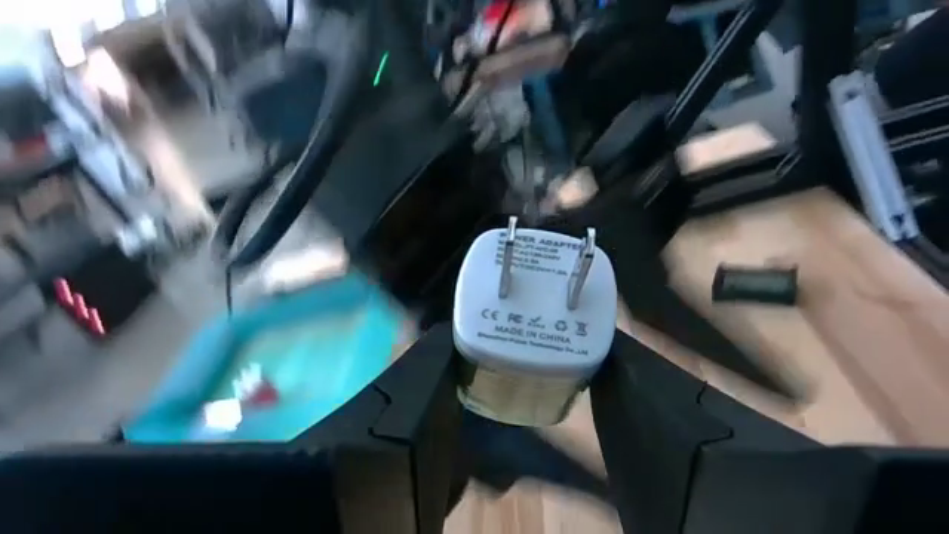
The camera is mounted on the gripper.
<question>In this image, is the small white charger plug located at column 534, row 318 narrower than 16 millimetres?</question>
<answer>no</answer>
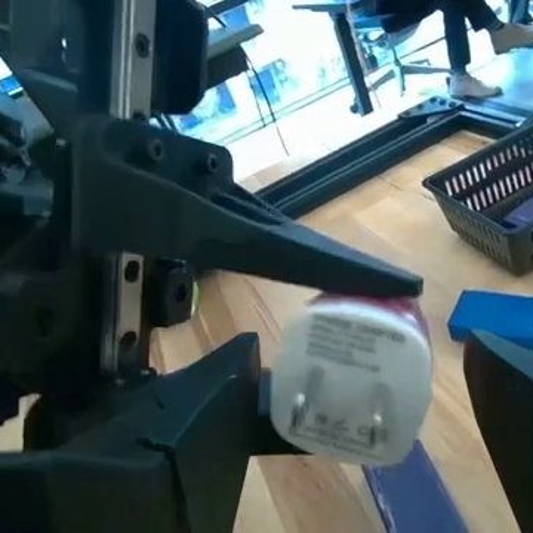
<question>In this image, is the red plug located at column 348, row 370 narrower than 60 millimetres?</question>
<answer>yes</answer>
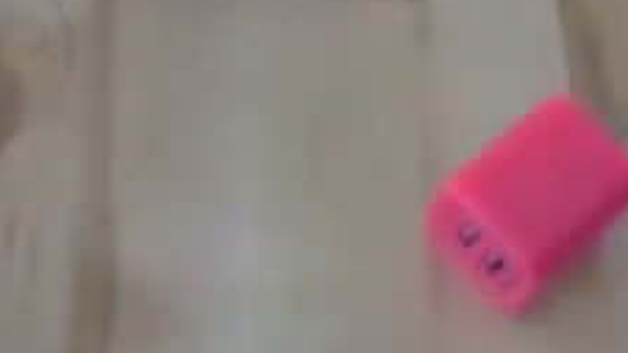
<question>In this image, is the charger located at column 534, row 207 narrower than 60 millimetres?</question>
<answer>yes</answer>
